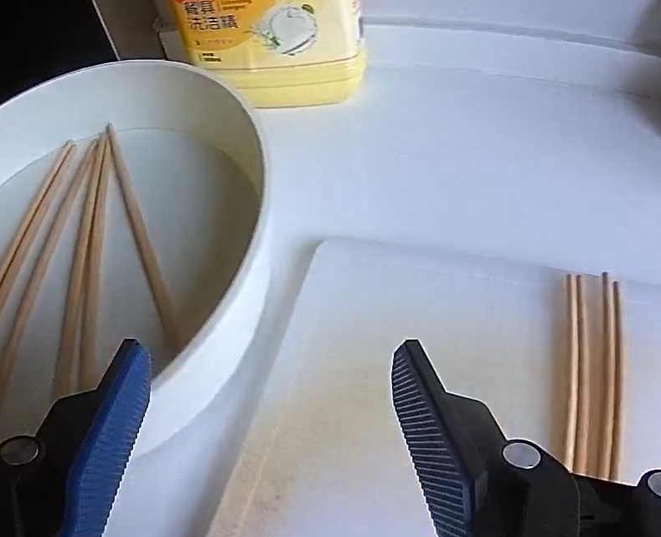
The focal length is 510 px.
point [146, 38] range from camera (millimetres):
413
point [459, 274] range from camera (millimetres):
277
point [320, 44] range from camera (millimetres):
334
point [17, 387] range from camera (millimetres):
245
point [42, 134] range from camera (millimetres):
346
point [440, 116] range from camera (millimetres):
368
